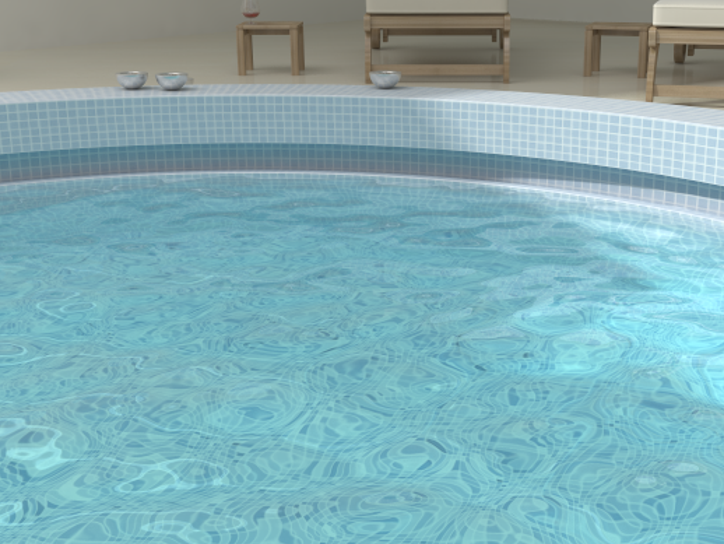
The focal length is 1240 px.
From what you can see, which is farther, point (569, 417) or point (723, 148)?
point (723, 148)

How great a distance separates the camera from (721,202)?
4492 millimetres

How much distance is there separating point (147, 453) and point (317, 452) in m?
0.35

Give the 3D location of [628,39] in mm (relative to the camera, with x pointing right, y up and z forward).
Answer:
(1818, 1580, 8469)

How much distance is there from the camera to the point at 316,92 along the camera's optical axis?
532 centimetres

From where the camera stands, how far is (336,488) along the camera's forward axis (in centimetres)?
235

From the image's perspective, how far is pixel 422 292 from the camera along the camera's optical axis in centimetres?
361

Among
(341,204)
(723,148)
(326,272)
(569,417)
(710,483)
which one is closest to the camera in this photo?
(710,483)

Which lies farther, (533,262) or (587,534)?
(533,262)

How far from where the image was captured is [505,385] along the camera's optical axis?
286 cm

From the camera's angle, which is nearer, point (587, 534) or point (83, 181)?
point (587, 534)

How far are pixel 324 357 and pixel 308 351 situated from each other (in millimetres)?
63

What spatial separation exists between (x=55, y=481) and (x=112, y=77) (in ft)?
14.7

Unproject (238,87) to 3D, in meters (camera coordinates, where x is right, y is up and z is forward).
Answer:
(-0.54, 0.80, 5.53)

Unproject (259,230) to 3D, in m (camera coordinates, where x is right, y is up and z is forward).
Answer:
(-0.36, 0.15, 4.40)

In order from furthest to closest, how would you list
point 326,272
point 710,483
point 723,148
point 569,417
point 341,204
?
point 341,204
point 723,148
point 326,272
point 569,417
point 710,483

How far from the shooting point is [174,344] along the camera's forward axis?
3199mm

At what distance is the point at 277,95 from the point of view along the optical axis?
5289 millimetres

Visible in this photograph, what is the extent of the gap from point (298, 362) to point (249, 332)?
0.29 metres

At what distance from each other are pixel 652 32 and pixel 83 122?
7.98ft

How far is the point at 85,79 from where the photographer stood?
6569 millimetres

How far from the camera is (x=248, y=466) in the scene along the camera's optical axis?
246 centimetres

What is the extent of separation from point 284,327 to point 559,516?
1.27 meters
